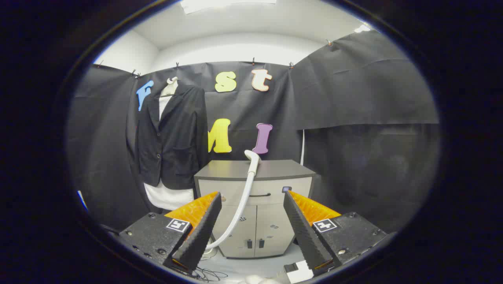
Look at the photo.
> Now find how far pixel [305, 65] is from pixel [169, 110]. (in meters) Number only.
1.07
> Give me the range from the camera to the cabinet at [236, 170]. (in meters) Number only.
0.60
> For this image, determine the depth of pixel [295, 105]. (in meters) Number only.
1.05
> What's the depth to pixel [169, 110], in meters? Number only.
0.53
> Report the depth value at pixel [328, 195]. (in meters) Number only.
0.74
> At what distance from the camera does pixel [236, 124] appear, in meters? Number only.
1.05
